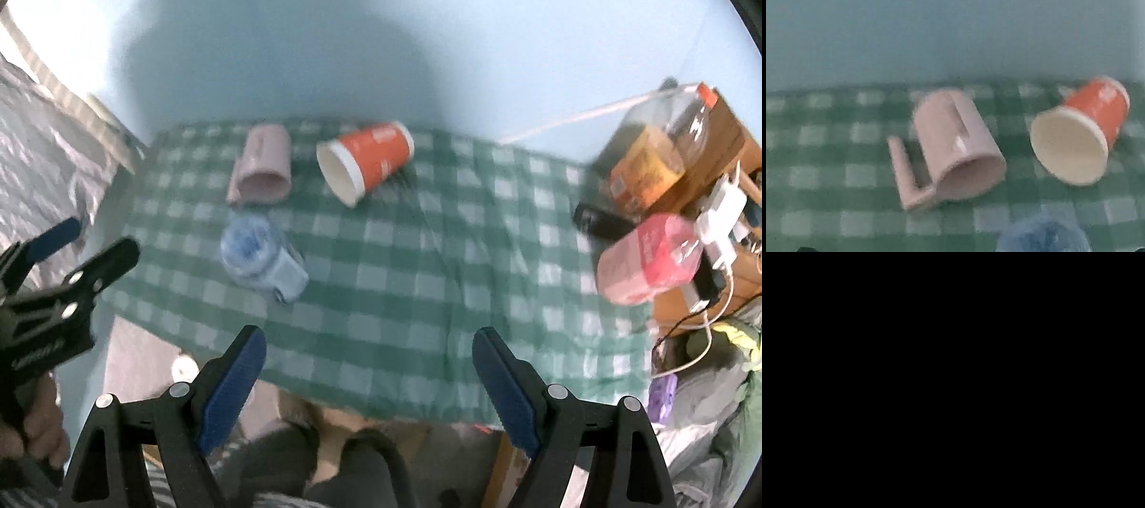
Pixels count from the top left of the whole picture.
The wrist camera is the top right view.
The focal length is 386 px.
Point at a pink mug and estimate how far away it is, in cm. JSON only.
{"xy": [947, 147], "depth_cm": 35.3}
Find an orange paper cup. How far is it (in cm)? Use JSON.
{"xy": [1079, 132], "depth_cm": 35.8}
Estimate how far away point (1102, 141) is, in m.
0.349
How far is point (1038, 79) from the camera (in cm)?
49.3
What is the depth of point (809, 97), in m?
0.481
